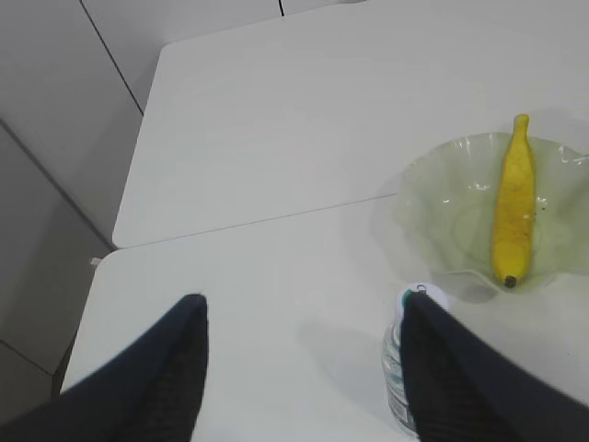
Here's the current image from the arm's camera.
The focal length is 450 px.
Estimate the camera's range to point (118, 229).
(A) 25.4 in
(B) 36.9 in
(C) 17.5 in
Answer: A
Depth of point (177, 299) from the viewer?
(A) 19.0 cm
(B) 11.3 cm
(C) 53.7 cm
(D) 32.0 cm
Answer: C
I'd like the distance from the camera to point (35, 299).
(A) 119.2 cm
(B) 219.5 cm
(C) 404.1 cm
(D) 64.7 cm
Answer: A
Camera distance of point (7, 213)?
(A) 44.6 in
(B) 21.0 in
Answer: A
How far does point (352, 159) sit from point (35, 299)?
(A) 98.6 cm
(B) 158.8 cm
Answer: A
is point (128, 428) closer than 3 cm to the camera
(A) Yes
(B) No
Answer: B
